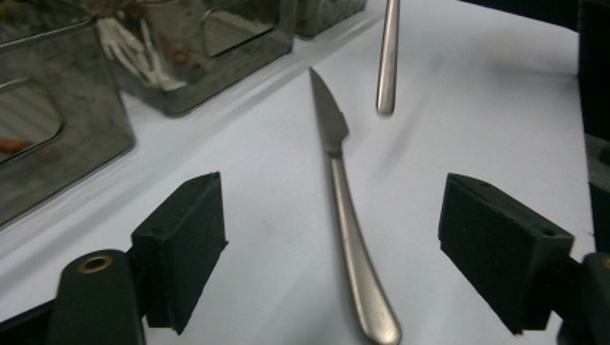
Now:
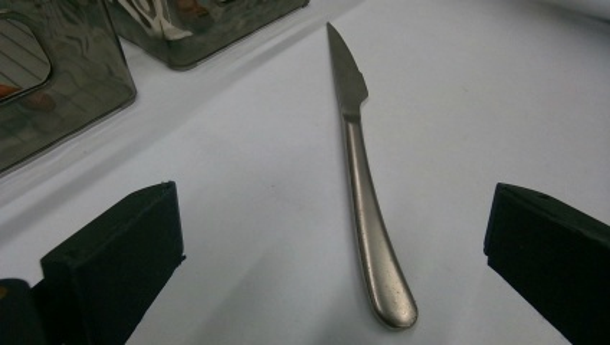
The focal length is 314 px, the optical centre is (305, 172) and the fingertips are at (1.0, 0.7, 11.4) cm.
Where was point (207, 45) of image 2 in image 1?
[200, 93]
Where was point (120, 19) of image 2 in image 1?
[120, 74]
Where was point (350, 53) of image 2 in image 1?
[331, 95]
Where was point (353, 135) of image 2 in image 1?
[337, 170]
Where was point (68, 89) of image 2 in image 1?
[74, 141]
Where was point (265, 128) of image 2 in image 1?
[255, 168]
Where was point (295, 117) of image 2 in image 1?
[283, 156]
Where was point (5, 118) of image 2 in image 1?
[15, 170]
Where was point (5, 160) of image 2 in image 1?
[14, 208]
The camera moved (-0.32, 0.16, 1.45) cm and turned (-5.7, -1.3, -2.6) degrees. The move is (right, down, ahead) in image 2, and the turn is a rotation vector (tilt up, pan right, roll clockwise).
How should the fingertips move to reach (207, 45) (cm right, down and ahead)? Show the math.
Match in image 1: (200, 93)
Lens distortion: small, but there's too little parallax to triangulate reliably
Depth ≈ 20.2 cm
Right of the camera = (x - centre x) * depth / focal length = (207 - 305) * 20.2 / 314 = -6.3 cm
Down from the camera = (y - centre y) * depth / focal length = (45 - 172) * 20.2 / 314 = -8.2 cm
From the fingertips = (right, down, depth) - fingertips = (-6.3, -8.2, 20.2) - (1.0, 0.7, 11.4) = (-7.3, -8.9, 8.8) cm
Between the fingers? no
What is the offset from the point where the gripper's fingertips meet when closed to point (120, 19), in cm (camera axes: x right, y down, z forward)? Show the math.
Match in image 1: (120, 74)
Lens distortion: small, but there's too little parallax to triangulate reliably
Depth ≈ 19.8 cm
Right of the camera ≈ -11.8 cm
Down from the camera ≈ -9.8 cm
From the fingertips = (right, down, depth) - fingertips = (-11.8, -9.8, 19.8) - (1.0, 0.7, 11.4) = (-12.8, -10.5, 8.4) cm
Between the fingers? no
